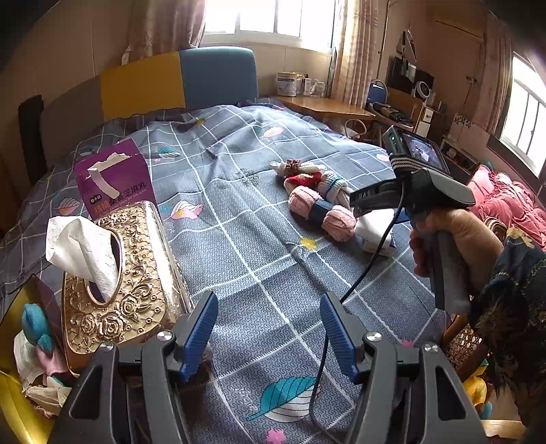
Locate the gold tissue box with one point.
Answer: (x=123, y=275)
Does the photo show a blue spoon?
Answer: no
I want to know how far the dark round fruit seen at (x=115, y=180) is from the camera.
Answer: dark round fruit not visible
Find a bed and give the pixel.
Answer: (x=259, y=238)
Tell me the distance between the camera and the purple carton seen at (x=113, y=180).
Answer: 207 millimeters
